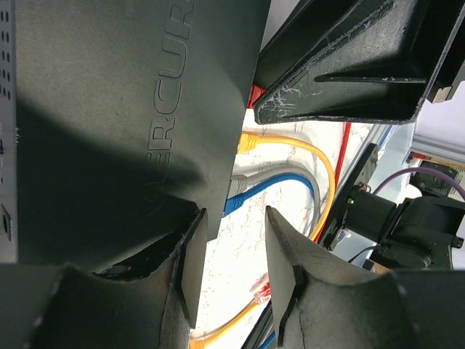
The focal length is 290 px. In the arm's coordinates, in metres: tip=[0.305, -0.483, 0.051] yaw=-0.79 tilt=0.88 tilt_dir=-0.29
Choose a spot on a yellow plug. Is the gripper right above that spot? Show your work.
Yellow plug: pixel (249, 139)
Going straight down, the gripper lands at: (215, 201)
Gap right in the picture ~ 0.039 m
Gap up in the picture ~ 0.021 m
Picture right, in the arm's axes = (cos(yaw), sin(yaw)) = (cos(-0.79), sin(-0.79)) = (0.704, -0.710)
Picture up, in the arm's axes = (-sin(yaw), cos(yaw)) = (0.710, 0.704)
Move = gap right * picture right + gap up * picture up = 0.039 * (0.704, -0.710) + 0.021 * (0.710, 0.704) = (0.042, -0.013) m
New position = tip + move = (0.305, -0.483) + (0.042, -0.013) = (0.347, -0.496) m
Length of the move = sqrt(0.042**2 + (-0.013)**2) = 0.044 m
Lined up (within 0.02 m)? 0.044 >= 0.02, so no
